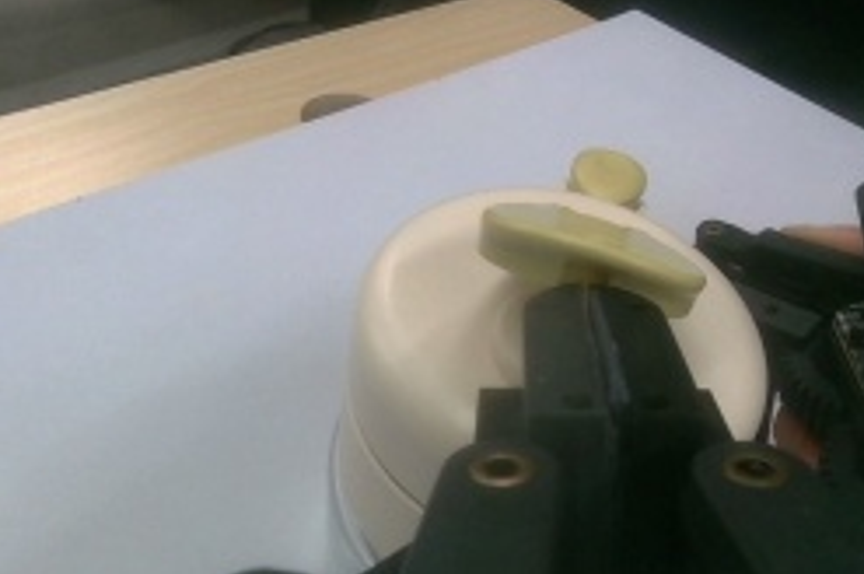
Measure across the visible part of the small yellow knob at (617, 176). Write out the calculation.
Physical span ~ 1.8 cm
Edge pixels: (571, 163), (645, 185)
Apparent span = sqrt((645 - 571)**2 + (185 - 163)**2) = 77 px
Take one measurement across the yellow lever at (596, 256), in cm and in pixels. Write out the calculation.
Physical span ~ 3.4 cm
Edge pixels: (483, 234), (706, 278)
Apparent span = sqrt((706 - 483)**2 + (278 - 234)**2) = 227 px
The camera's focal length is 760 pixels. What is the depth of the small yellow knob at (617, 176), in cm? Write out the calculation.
Distance from the camera = focal length * physical span / apparent span = 760 * 1.8 / 77 = 17.8 cm
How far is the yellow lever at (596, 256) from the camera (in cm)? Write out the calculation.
Distance from the camera = focal length * physical span / apparent span = 760 * 3.4 / 227 = 11.4 cm
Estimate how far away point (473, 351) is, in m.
0.113
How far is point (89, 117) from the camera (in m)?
0.372
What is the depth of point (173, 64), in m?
1.550
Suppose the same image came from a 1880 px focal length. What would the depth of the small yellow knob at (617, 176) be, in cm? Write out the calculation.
Distance from the camera = focal length * physical span / apparent span = 1880 * 1.8 / 77 = 43.9 cm
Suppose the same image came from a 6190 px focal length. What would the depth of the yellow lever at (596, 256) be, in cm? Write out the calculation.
Distance from the camera = focal length * physical span / apparent span = 6190 * 3.4 / 227 = 92.7 cm
